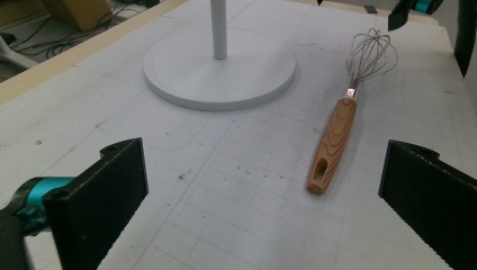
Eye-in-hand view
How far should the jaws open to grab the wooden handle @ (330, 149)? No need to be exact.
2 cm
